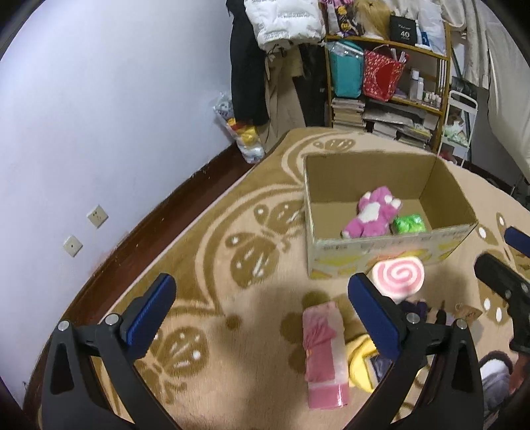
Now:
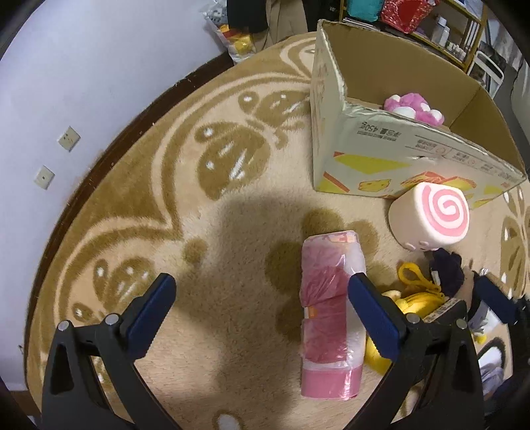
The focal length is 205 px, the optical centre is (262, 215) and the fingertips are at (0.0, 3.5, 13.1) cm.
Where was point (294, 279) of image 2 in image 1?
[299, 334]
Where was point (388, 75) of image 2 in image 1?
[359, 180]
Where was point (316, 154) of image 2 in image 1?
[309, 256]
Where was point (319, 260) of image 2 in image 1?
[313, 321]
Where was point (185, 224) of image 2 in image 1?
[224, 305]
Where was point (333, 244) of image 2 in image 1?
[320, 311]
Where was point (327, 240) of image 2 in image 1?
[316, 309]
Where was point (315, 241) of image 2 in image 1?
[310, 310]
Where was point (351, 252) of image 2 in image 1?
[332, 314]
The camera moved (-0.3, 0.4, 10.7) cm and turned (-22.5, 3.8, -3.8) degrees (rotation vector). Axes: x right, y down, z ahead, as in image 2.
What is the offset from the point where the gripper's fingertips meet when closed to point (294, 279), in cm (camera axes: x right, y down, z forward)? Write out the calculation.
Match in image 1: (299, 334)
Lens distortion: too large to triangulate
Estimated depth ≈ 15.9 cm
Right of the camera ≈ 2.6 cm
Down from the camera ≈ 5.2 cm
Offset = (right, down, depth) − fingertips = (2.6, 5.2, 15.9) − (0.0, 3.5, 13.1) = (2.6, 1.7, 2.8) cm
Is that point where the fingertips would close? no
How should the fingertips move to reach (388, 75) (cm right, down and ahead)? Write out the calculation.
Match in image 1: (359, 180)
Lens distortion: too large to triangulate
Estimated depth ≈ 16.2 cm
Right of the camera ≈ 14.8 cm
Down from the camera ≈ -16.4 cm
Offset = (right, down, depth) − fingertips = (14.8, -16.4, 16.2) − (0.0, 3.5, 13.1) = (14.8, -19.9, 3.1) cm
Is that point where the fingertips would close? no
